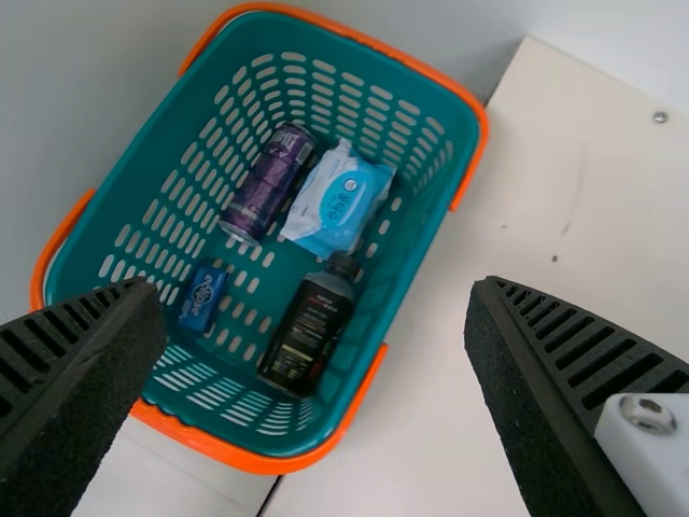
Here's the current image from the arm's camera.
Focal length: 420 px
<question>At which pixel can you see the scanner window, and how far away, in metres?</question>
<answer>Scanner window not found</answer>
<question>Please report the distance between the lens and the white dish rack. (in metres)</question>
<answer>White dish rack not found</answer>
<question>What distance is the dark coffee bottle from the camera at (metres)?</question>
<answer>0.444</answer>
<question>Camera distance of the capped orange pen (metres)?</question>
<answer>Can't see any capped orange pen</answer>
